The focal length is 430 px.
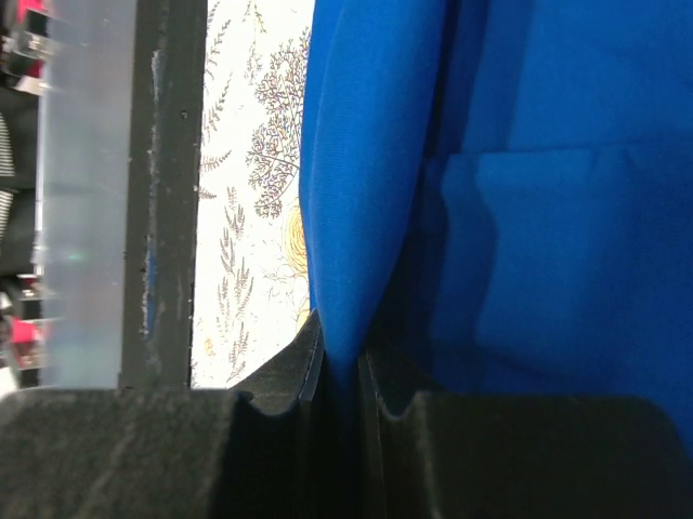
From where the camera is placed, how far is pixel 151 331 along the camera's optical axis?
31.2 cm

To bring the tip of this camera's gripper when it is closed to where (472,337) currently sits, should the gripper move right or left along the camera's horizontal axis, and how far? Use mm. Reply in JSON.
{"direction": "right", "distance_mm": 36}

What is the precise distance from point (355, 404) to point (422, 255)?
4.8 centimetres

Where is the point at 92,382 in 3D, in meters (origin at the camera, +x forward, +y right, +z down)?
(0.428, -0.258, 0.120)

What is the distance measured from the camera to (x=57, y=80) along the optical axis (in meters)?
0.56

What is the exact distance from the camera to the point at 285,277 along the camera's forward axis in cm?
19.3

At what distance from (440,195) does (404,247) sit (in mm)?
19

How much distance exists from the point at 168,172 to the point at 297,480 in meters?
0.28

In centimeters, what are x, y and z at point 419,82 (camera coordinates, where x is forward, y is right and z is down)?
(11.2, 1.9, -4.8)

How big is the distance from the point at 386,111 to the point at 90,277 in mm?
427

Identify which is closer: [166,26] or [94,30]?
[166,26]

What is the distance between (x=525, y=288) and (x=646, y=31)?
6.2 centimetres

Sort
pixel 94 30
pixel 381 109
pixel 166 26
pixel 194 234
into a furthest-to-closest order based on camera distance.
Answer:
pixel 94 30 → pixel 166 26 → pixel 194 234 → pixel 381 109

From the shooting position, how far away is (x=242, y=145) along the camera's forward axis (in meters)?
0.22

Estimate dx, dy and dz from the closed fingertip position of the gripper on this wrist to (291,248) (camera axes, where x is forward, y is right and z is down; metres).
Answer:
(0.040, -0.023, -0.026)

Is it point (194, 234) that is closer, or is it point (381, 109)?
point (381, 109)

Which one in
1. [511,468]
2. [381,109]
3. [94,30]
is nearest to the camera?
[511,468]

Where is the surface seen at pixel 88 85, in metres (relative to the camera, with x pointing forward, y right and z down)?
(0.448, -0.276, -0.190)

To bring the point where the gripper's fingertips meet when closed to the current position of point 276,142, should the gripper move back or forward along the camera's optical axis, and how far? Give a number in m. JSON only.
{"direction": "forward", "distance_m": 0.049}

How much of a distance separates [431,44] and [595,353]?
0.09 m

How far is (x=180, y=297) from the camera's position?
276 millimetres

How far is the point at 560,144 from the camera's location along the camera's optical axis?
10.3 centimetres

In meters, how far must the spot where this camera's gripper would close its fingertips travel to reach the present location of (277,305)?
0.06

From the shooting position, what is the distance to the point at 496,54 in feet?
0.38

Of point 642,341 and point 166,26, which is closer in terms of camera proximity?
point 642,341

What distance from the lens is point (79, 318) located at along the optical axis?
466 millimetres

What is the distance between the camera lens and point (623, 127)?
0.311 feet
